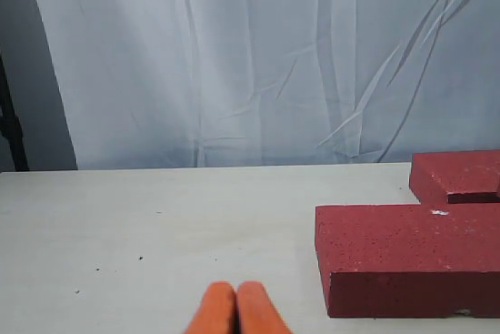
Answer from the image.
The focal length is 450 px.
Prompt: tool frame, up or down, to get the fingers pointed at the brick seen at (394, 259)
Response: down

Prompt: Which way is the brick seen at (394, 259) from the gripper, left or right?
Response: right

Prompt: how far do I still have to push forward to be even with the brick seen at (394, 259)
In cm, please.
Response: 24.0

